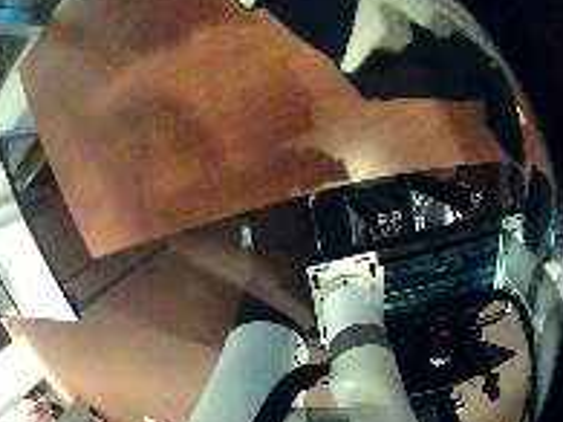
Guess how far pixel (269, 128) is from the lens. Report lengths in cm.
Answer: approximately 31.5 centimetres
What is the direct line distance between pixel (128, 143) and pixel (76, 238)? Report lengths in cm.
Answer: approximately 176.3 centimetres
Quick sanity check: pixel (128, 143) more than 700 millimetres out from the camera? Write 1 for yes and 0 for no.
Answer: 0
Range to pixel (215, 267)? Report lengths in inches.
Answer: approximately 47.6 inches
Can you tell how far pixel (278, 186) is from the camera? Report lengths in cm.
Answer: approximately 33.3 centimetres
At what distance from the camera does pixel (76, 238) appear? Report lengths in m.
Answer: approximately 1.280 metres
